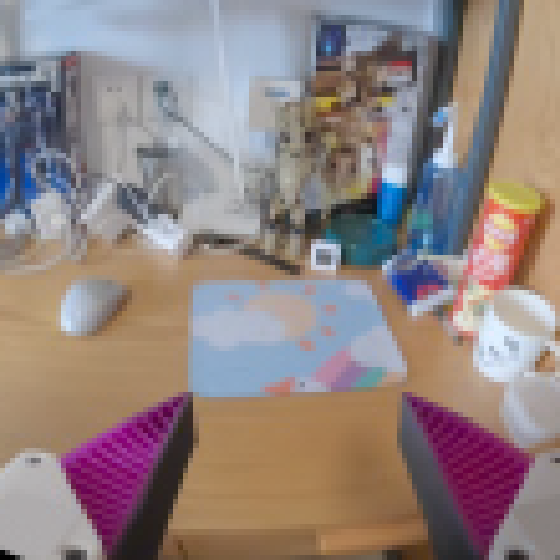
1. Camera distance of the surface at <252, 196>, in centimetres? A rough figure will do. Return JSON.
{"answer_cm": 77}
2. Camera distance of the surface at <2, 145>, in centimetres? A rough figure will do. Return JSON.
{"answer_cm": 66}
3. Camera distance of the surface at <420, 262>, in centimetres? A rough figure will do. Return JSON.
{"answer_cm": 67}
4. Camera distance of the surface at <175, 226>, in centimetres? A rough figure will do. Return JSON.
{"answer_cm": 68}
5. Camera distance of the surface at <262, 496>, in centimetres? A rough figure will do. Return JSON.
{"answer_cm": 39}
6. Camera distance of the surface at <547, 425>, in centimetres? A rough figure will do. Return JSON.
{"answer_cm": 41}
